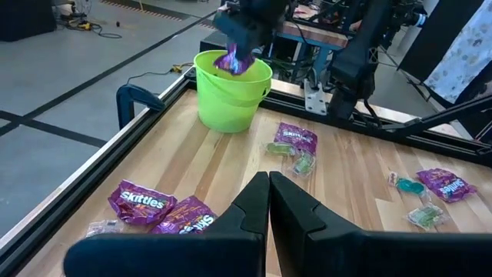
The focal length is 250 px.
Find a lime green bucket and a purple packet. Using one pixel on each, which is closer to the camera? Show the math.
Lime green bucket: pixel (231, 95), depth ~ 42.1 cm
Purple packet: pixel (141, 205), depth ~ 31.5 cm
Comparison: 31.5 < 42.1
Answer: purple packet
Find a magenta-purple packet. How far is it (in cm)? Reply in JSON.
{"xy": [451, 188], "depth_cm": 45.8}
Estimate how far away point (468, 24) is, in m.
2.969
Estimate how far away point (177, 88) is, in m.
0.563
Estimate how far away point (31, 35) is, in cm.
268.8
